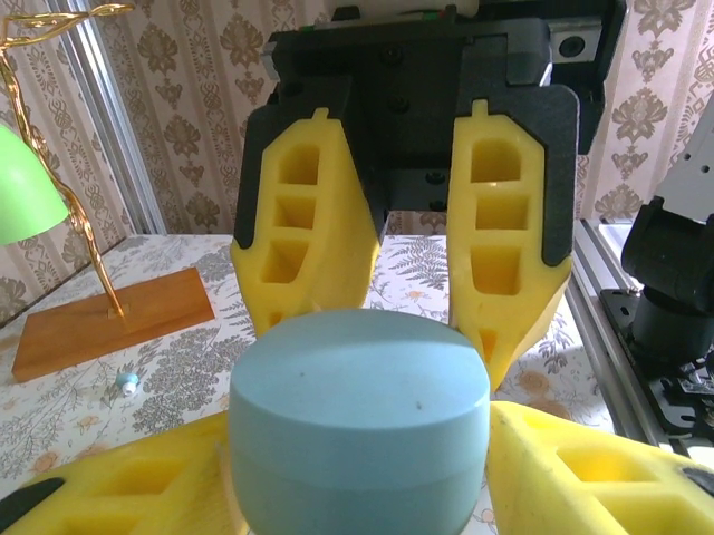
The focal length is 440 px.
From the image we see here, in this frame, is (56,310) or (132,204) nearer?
(56,310)

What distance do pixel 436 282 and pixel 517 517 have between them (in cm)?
50.1

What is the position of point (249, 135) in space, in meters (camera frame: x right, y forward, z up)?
(-0.028, 0.111, 0.034)

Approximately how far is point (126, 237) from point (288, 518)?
0.85 metres

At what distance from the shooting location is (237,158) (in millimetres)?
742

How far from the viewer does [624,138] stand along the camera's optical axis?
617 millimetres

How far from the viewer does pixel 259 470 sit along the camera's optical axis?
0.206ft

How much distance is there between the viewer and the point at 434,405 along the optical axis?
64 mm

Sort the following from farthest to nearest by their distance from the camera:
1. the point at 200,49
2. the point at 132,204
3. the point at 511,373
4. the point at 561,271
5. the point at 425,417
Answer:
the point at 132,204 → the point at 200,49 → the point at 511,373 → the point at 561,271 → the point at 425,417

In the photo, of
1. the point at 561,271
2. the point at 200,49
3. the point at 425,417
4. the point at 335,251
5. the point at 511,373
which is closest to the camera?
the point at 425,417

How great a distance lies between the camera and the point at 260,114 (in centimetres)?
11.1

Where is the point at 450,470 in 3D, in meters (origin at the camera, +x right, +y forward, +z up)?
(0.013, 0.062, -0.029)

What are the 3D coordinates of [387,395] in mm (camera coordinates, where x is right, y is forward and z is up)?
(4, 66, -19)

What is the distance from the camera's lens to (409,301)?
1.753ft

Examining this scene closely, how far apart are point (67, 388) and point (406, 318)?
49.3 centimetres

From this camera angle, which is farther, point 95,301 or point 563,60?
point 95,301

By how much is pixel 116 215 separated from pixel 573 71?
82.5 cm

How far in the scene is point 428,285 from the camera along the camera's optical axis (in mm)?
561

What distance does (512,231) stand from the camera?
90mm

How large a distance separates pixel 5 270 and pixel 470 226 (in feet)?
2.31

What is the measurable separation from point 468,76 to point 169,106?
74.2cm

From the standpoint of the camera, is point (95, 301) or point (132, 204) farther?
point (132, 204)

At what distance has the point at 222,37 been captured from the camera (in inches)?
25.40
